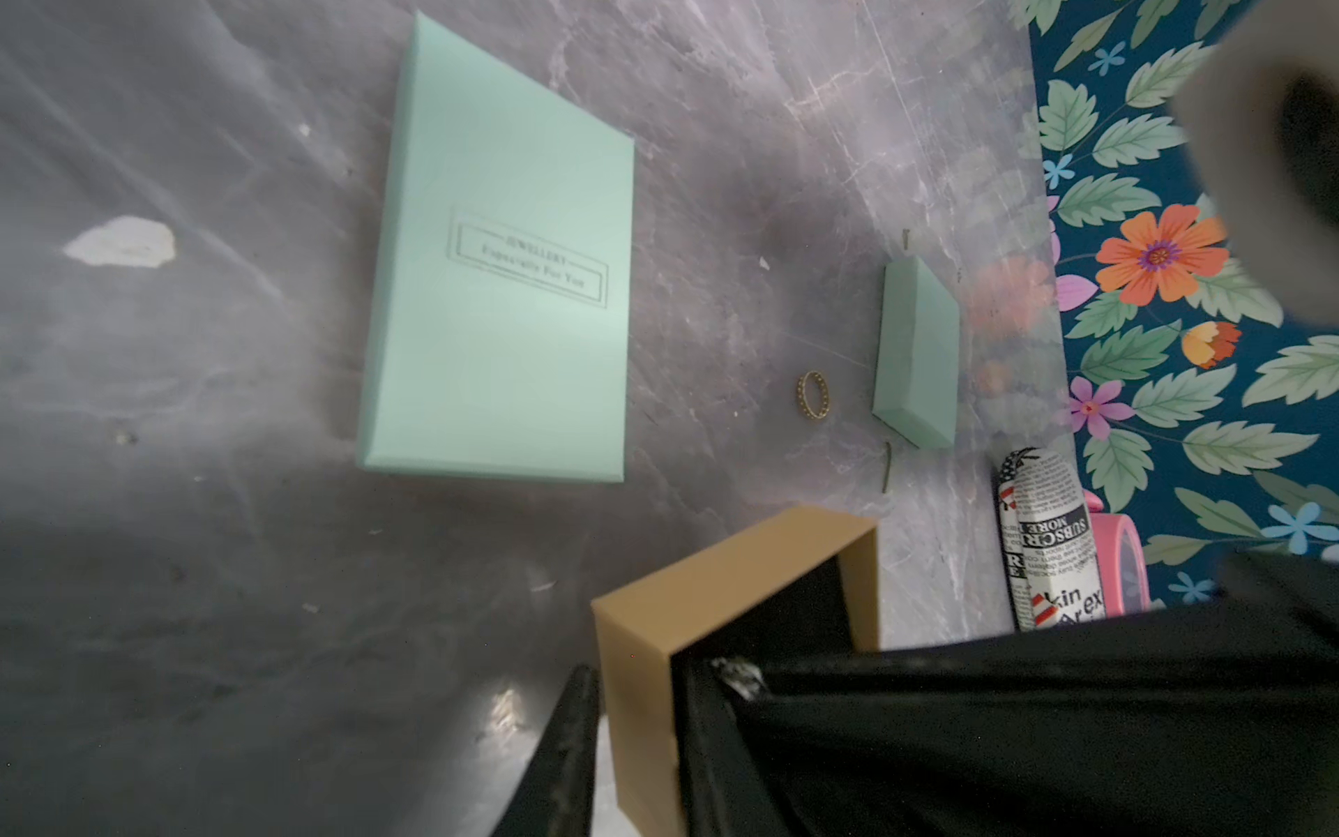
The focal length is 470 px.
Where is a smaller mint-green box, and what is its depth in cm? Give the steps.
Pixel: (918, 329)
Endpoints: (912, 442), (926, 266)
Size in the image = √((926 − 912)² + (442 − 266)²) = 177 px
Real size ≈ 8.4 cm
Distance = focal length × real size / size in the image = 470 × 8.4 / 177 = 22.3 cm
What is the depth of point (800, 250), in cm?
20.2
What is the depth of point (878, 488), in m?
0.22
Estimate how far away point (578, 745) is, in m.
0.07
